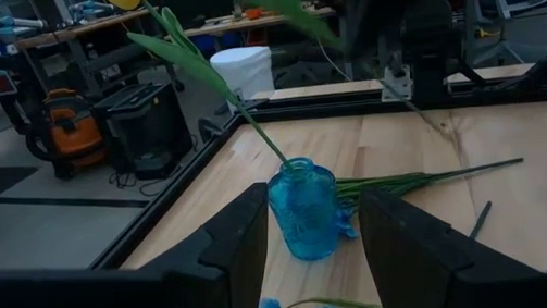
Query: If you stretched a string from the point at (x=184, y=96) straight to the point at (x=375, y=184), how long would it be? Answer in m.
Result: 3.539 m
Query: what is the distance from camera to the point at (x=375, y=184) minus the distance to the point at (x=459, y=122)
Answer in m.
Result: -0.109 m
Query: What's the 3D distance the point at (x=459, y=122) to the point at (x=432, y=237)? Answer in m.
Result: 0.529 m
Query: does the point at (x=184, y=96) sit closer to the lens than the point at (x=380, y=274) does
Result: no
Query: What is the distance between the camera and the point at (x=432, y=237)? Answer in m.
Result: 0.070 m
